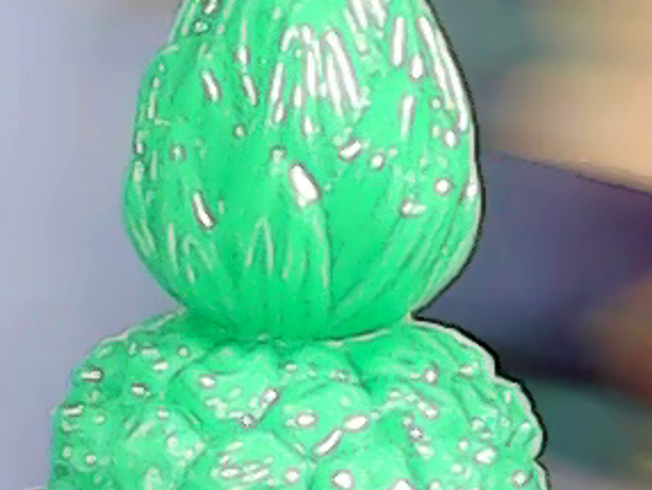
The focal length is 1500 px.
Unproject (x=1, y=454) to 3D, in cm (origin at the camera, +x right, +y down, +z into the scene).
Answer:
(-7.2, 4.7, 33.2)

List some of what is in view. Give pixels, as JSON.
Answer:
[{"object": "bumpy pineapple", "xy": [302, 466]}]

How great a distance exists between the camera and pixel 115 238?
33.1cm

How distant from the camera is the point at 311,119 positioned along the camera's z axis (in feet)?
0.351

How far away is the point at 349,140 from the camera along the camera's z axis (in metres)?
0.108

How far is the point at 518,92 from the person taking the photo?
321mm

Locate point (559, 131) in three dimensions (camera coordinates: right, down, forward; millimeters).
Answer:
(50, -25, 323)

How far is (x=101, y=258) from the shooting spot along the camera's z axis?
331 mm

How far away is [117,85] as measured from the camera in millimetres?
327

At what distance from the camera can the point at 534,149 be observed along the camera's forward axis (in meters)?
0.325

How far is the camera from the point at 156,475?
0.106 metres
